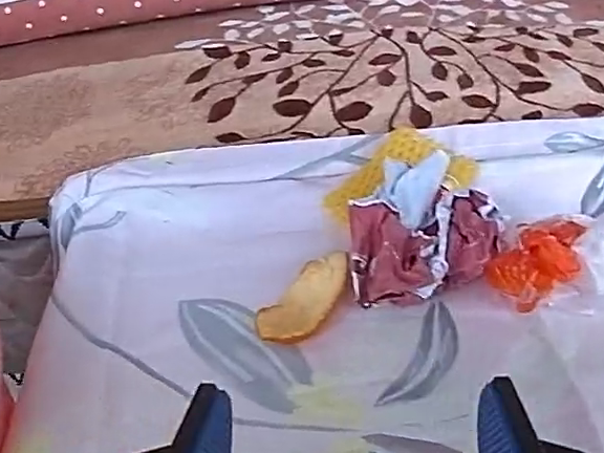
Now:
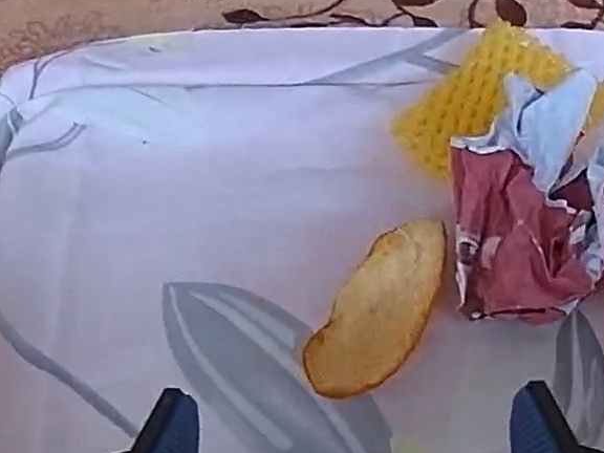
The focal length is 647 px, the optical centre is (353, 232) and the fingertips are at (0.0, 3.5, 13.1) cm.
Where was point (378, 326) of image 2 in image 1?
[302, 309]
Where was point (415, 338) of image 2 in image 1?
[326, 315]
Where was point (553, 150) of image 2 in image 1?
[416, 202]
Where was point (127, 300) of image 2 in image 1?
[156, 311]
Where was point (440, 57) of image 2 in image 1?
[361, 155]
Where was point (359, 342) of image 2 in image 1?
[290, 316]
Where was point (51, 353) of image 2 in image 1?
[110, 340]
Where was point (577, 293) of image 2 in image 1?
[424, 282]
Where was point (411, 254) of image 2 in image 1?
[327, 272]
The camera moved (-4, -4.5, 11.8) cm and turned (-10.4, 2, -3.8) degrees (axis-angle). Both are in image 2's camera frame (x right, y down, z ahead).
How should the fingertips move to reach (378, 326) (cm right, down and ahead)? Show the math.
In image 1: (302, 309)
Lens distortion: small
Corrected for the turn = (302, 309) rotated by (10.4, -2, 3.8) degrees = (278, 187)
Shift in y = 187 − 326 = -139 px
Pixels from centre = 187 − 232 = -45 px
Depth = (focal length × move down − pixels from centre × move ahead) / shift = (647 × (-4.5) − (-45) × 11.8) / (-139) = (-2911.5 − (-531)) / (-139) = -2380.5 / (-139) = 17.1 cm
Right of the camera = (x − centre x) × depth / focal length = (378 − 353) × 17.1 / 647 = 0.7 cm
Down from the camera = (y − centre y) × depth / focal length = (326 − 232) × 17.1 / 647 = 2.5 cm
Offset = (right, down, depth) − fingertips = (0.7, 2.5, 17.1) − (0.0, 3.5, 13.1) = (0.7, -1.0, 4.0) cm
Between the fingers? no
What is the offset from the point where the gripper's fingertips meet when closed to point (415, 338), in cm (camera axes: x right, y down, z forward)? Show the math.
In image 1: (326, 315)
Lens distortion: small
Corrected for the turn = (326, 315) rotated by (10.4, -2, 3.8) degrees = (302, 194)
Shift in y = 194 − 338 = -144 px
Pixels from centre = 194 − 232 = -38 px
Depth = (focal length × move down − pixels from centre × move ahead) / shift = (647 × (-4.5) − (-38) × 11.8) / (-144) = (-2911.5 − (-448.4)) / (-144) = -2463.1 / (-144) = 17.1 cm
Right of the camera = (x − centre x) × depth / focal length = (415 − 353) × 17.1 / 647 = 1.6 cm
Down from the camera = (y − centre y) × depth / focal length = (338 − 232) × 17.1 / 647 = 2.8 cm
Offset = (right, down, depth) − fingertips = (1.6, 2.8, 17.1) − (0.0, 3.5, 13.1) = (1.6, -0.7, 4.0) cm
Between the fingers? no
